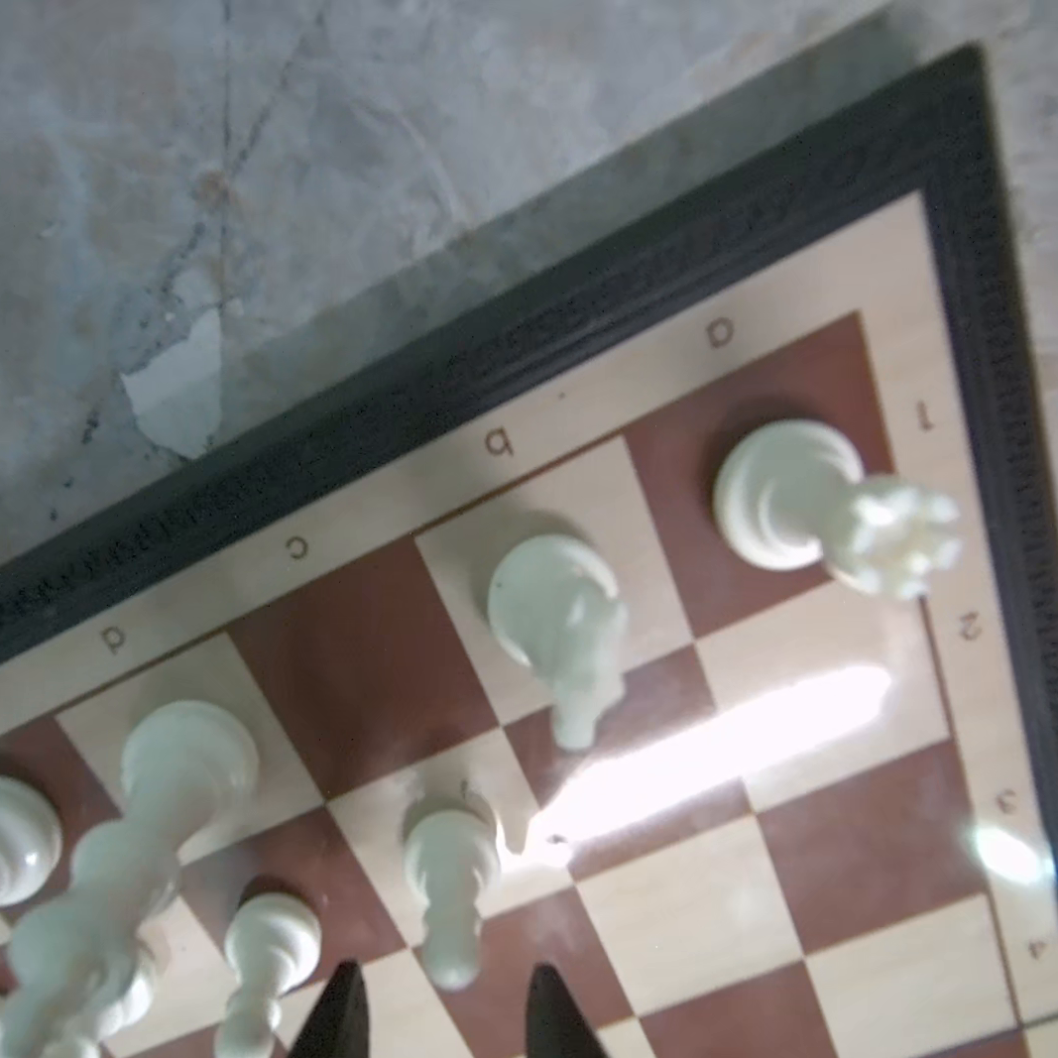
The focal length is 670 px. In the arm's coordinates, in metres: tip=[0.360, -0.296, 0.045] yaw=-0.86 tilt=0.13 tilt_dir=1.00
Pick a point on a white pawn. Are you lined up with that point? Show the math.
White pawn: at (448, 885)
Where the gripper would land: (442, 894)
Offset right in the image ≈ 0.000 m
Offset up in the image ≈ 0.009 m
Image right, in the arm's axes = (cos(yaw), sin(yaw)) = (cos(-0.86), sin(-0.86)) = (0.652, -0.758)
Image up, in the arm's axes = (-sin(yaw), cos(yaw)) = (0.758, 0.652)
Move = offset right × image right + offset up × image up = 0.000 × (0.652, -0.758) + 0.009 × (0.758, 0.652) = (0.007, 0.006) m
Target = tip + move = (0.360, -0.296) + (0.007, 0.006) = (0.367, -0.290) m
Distance to move = √(0.007² + 0.006²) = 0.009 m
Lined up (within 0.02 m)? 0.009 < 0.02, so yes
